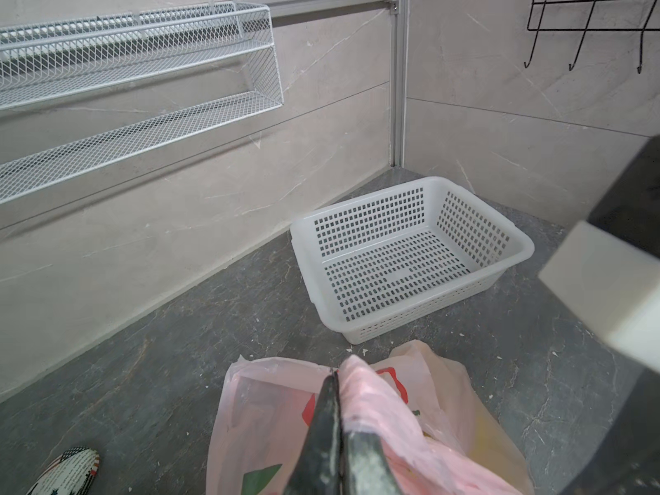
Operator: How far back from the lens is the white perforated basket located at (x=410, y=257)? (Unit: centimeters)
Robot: 57.8 cm.
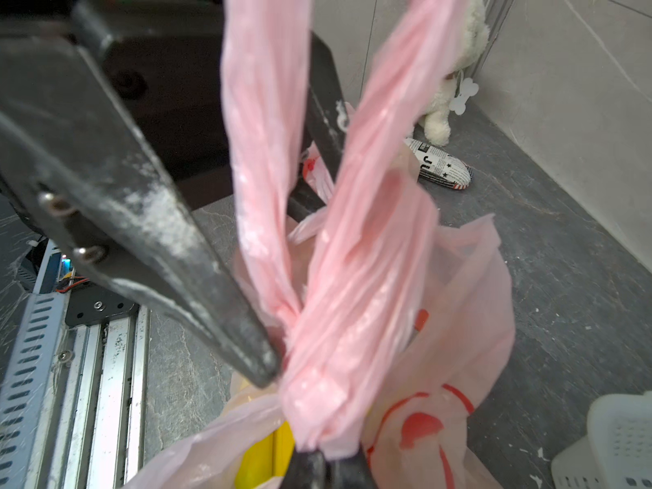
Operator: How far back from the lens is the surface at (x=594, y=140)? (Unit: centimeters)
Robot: 47.0 cm.
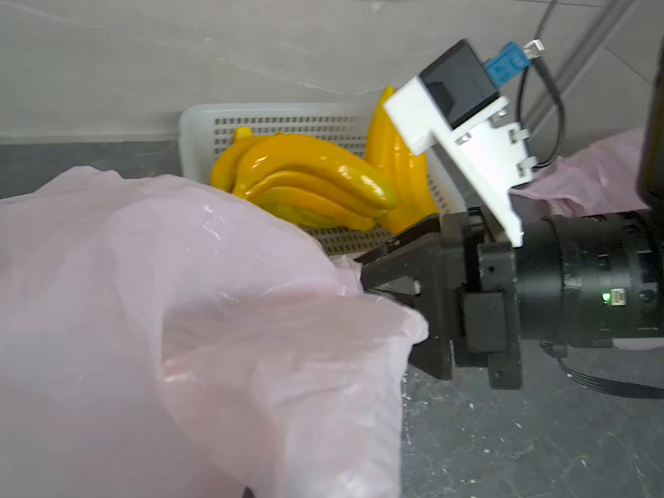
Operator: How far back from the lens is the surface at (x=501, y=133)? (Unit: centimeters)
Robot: 21.1 cm.
